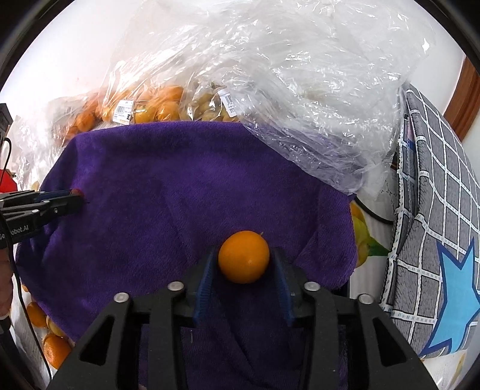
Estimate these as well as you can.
[request] Mirror this picture across its horizontal midline: is the purple cloth seen at x=167, y=191 now left or right of centre?
[reply] Left
[request] To tow the purple cloth seen at x=167, y=191 toward the nearer side edge of the picture, do you pull it right?
[reply] No
